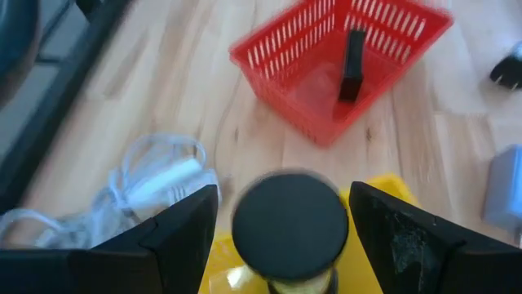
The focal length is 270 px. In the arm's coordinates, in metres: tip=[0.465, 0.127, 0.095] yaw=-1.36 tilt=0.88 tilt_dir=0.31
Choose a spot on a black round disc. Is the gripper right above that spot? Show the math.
Black round disc: at (290, 216)
Spot straight below the gripper: (287, 195)
Gap right in the picture ≈ 0.001 m
Gap up in the picture ≈ -0.009 m
Picture right, in the arm's axes = (cos(yaw), sin(yaw)) = (cos(-1.36), sin(-1.36)) = (0.209, -0.978)
Picture up, in the arm's axes = (-sin(yaw), cos(yaw)) = (0.978, 0.209)
Move = gap right · picture right + gap up · picture up = 0.001 · (0.209, -0.978) + (-0.009) · (0.978, 0.209) = (-0.009, -0.003) m
Goal = tip + move = (0.465, 0.127) + (-0.009, -0.003) = (0.456, 0.124) m
Distance to move = √((-0.009)² + (-0.003)²) = 0.009 m
Lined up (within 0.02 m)? 0.009 < 0.02, so yes
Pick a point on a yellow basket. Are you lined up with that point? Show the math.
Yellow basket: at (229, 278)
Spot straight below the gripper: (287, 195)
Gap right in the picture ≈ -0.046 m
Gap up in the picture ≈ -0.024 m
Picture right, in the arm's axes = (cos(yaw), sin(yaw)) = (cos(-1.36), sin(-1.36)) = (0.209, -0.978)
Picture up, in the arm's axes = (-sin(yaw), cos(yaw)) = (0.978, 0.209)
Move = gap right · picture right + gap up · picture up = -0.046 · (0.209, -0.978) + (-0.024) · (0.978, 0.209) = (-0.033, 0.040) m
Goal = tip + move = (0.465, 0.127) + (-0.033, 0.040) = (0.432, 0.167) m
Distance to move = √((-0.033)² + 0.040²) = 0.052 m
Lined up (within 0.02 m)? 0.052 ≥ 0.02, so no
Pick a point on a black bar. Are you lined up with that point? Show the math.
Black bar: at (26, 154)
Spot straight below the gripper: (287, 195)
Gap right in the picture ≈ -0.237 m
Gap up in the picture ≈ 0.075 m
Picture right, in the arm's axes = (cos(yaw), sin(yaw)) = (cos(-1.36), sin(-1.36)) = (0.209, -0.978)
Picture up, in the arm's axes = (-sin(yaw), cos(yaw)) = (0.978, 0.209)
Move = gap right · picture right + gap up · picture up = -0.237 · (0.209, -0.978) + 0.075 · (0.978, 0.209) = (0.024, 0.247) m
Goal = tip + move = (0.465, 0.127) + (0.024, 0.247) = (0.489, 0.374) m
Distance to move = √(0.024² + 0.247²) = 0.248 m
Lined up (within 0.02 m)? 0.248 ≥ 0.02, so no
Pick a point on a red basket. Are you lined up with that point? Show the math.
Red basket: at (289, 56)
Spot straight below the gripper: (287, 195)
Gap right in the picture ≈ 0.005 m
Gap up in the picture ≈ 0.173 m
Picture right, in the arm's axes = (cos(yaw), sin(yaw)) = (cos(-1.36), sin(-1.36)) = (0.209, -0.978)
Picture up, in the arm's axes = (-sin(yaw), cos(yaw)) = (0.978, 0.209)
Move = gap right · picture right + gap up · picture up = 0.005 · (0.209, -0.978) + 0.173 · (0.978, 0.209) = (0.170, 0.031) m
Goal = tip + move = (0.465, 0.127) + (0.170, 0.031) = (0.635, 0.158) m
Distance to move = √(0.170² + 0.031²) = 0.173 m
Lined up (within 0.02 m)? 0.173 ≥ 0.02, so no
